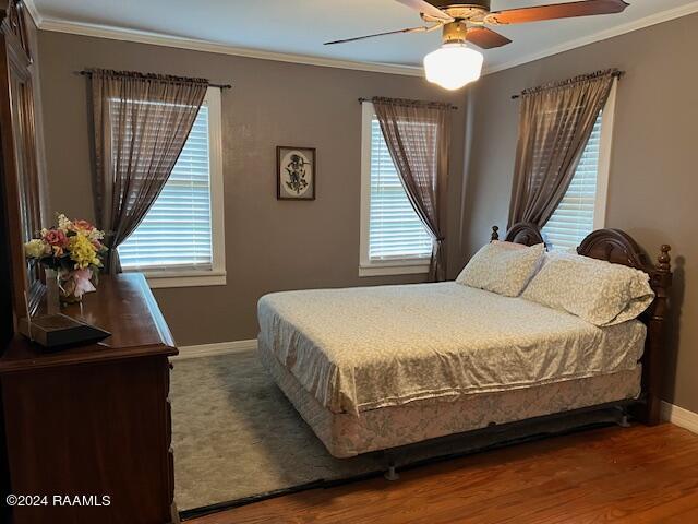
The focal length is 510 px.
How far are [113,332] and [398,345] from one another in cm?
136

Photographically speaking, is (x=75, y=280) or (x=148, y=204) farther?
(x=148, y=204)

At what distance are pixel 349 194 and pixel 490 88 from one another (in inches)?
66.8

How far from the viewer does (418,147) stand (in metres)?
4.97

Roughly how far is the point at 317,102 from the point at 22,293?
3.26 metres

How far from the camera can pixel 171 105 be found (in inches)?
160

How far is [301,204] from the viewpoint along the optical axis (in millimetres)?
4711

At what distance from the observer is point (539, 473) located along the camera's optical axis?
276cm

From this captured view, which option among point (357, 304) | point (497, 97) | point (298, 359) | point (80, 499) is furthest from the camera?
point (497, 97)

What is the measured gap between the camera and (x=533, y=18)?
245 cm

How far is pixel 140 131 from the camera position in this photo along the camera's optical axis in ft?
13.1

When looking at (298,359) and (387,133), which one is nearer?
(298,359)

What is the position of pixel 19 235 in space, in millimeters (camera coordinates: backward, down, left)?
(-1913, -100, 1233)

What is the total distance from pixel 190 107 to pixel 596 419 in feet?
12.4

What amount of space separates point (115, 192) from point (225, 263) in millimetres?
1056

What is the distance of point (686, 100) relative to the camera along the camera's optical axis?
3.25 m

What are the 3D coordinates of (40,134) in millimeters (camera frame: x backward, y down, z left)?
(-3551, -881, 2137)

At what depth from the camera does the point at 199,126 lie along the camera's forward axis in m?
4.29

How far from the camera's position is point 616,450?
119 inches

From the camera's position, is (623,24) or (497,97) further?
(497,97)

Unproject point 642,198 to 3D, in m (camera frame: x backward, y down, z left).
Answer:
(-3.53, -0.44, -2.02)

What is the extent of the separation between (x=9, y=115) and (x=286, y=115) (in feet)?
9.39

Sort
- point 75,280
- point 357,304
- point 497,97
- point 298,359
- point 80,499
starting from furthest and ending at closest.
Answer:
point 497,97
point 357,304
point 298,359
point 75,280
point 80,499
